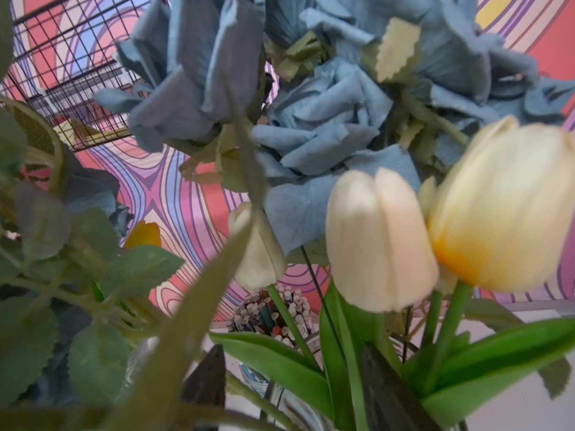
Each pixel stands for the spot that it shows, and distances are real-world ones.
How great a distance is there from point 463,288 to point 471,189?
3.3cm

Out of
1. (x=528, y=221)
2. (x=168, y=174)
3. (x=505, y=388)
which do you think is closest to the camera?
(x=528, y=221)

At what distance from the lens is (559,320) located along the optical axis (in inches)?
3.06

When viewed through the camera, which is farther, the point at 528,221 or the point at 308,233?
the point at 308,233

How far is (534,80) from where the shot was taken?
8.7cm

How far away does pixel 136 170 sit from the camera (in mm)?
467

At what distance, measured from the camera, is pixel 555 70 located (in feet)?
0.907

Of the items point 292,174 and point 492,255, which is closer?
point 492,255

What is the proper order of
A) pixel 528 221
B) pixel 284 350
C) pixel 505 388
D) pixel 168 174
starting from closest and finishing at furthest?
pixel 528 221, pixel 505 388, pixel 284 350, pixel 168 174

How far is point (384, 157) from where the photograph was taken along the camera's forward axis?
0.096 m

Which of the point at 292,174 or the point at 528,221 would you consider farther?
the point at 292,174

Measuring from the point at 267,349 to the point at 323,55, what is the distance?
0.458 feet

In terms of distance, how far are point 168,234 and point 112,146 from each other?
0.585ft

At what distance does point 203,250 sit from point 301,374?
0.413m

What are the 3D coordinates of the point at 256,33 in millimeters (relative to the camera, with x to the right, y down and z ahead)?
(-12, -65, 94)

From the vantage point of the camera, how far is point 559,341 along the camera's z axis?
76mm

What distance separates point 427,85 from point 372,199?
0.053 metres

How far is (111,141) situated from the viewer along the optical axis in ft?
1.468

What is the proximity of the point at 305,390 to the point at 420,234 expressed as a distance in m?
0.113

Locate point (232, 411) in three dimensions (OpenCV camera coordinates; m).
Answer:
(-0.018, 0.061, 0.083)

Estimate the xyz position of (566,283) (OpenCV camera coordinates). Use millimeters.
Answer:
(442, 100, 374)

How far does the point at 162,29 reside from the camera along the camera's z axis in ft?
0.278

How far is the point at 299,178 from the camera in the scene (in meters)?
0.107
